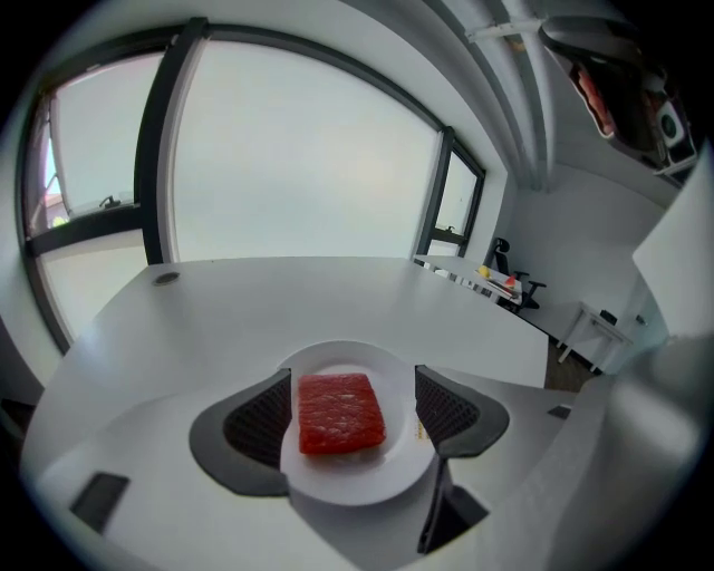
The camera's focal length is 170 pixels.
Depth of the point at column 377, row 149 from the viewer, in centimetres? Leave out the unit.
80.9

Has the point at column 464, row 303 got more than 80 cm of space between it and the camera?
No.

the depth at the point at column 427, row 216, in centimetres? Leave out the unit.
126.4

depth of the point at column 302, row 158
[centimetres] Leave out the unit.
63.7

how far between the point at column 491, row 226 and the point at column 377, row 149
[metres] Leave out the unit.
1.606

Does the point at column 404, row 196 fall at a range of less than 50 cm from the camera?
No.

